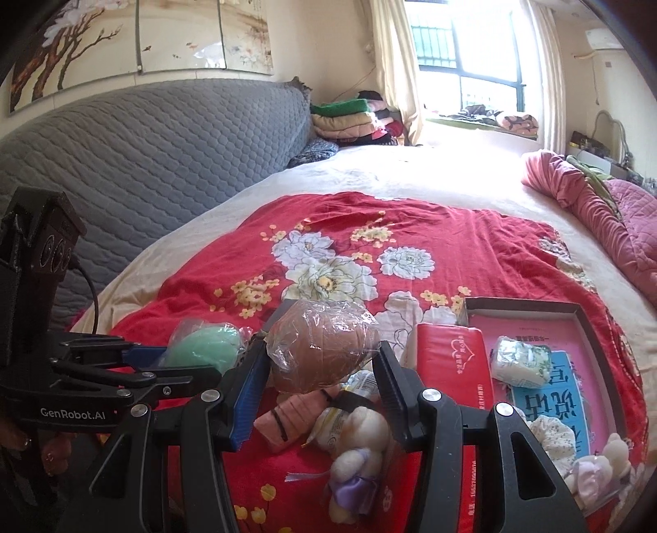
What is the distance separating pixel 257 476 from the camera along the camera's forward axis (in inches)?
7.14

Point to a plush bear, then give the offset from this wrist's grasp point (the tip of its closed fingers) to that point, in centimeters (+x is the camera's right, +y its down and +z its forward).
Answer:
(357, 442), offset (2.4, 8.3, 3.0)

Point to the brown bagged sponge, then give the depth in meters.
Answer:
(320, 352), 0.095 meters

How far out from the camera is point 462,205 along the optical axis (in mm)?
633

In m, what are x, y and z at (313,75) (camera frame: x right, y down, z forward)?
(-0.110, -2.138, 1.991)

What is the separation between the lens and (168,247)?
1.956 ft

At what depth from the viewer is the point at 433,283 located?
38.1 cm

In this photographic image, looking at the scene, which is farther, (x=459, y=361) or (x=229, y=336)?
(x=459, y=361)

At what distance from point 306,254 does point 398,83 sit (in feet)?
8.190

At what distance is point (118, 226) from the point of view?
527mm

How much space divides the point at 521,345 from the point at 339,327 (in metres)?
0.267

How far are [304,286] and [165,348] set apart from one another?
27.1cm

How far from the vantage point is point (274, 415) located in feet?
0.691

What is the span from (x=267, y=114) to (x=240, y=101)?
228mm

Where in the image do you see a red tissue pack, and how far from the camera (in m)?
[452, 368], 0.169 m

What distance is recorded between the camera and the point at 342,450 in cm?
16.8

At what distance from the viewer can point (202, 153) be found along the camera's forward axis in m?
0.798

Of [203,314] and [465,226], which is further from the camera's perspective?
[465,226]

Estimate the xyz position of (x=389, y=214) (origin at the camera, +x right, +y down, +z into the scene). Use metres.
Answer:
(0.158, -0.160, 0.581)

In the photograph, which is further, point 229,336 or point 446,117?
point 446,117
